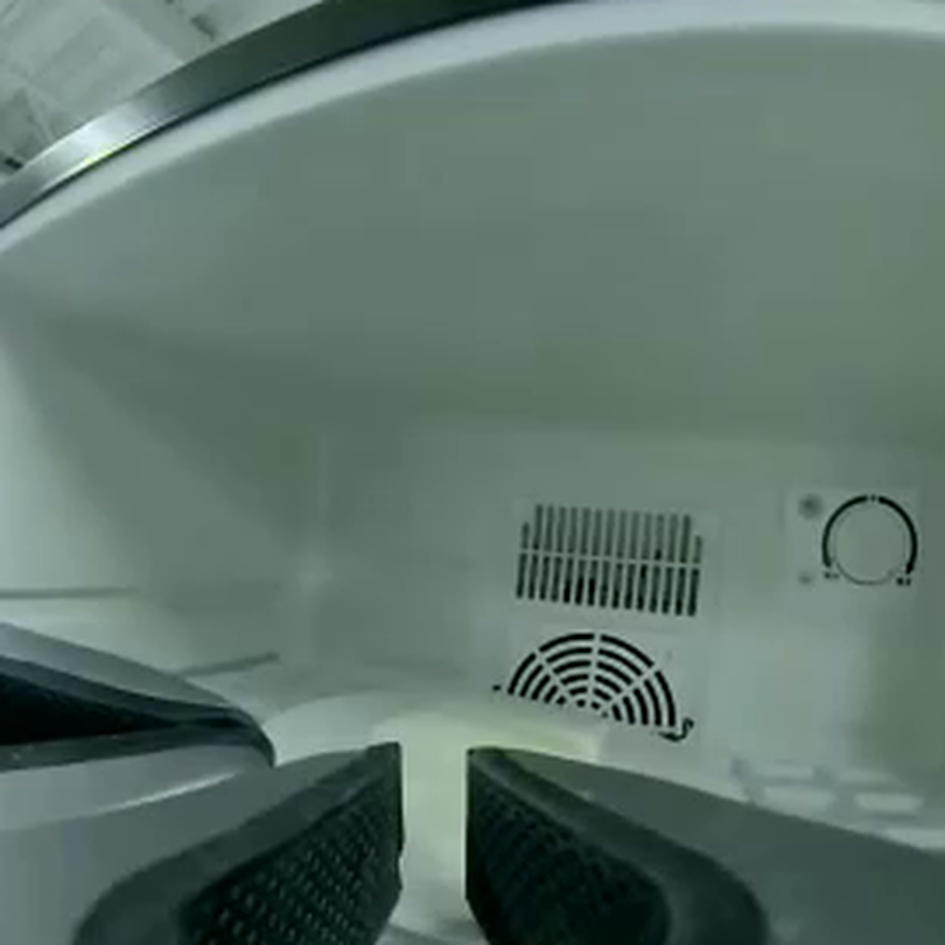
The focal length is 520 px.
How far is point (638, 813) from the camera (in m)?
0.07
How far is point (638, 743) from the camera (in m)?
0.24
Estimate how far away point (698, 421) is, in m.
0.23
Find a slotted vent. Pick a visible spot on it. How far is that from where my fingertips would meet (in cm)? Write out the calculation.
Where the fingertips would meet: pixel (389, 729), depth ≈ 10.7 cm
Slotted vent: pixel (586, 558), depth ≈ 26.2 cm
Forward = object depth - fingertip depth = 26.2 - 10.7 = 15.5 cm
Right of the fingertips ≈ 9.1 cm
Down from the fingertips ≈ -1.4 cm
Total distance = sqrt(forward^2 + right^2 + down^2) = sqrt(15.5^2 + 9.1^2 + (-1.4)^2) = 18.0 cm
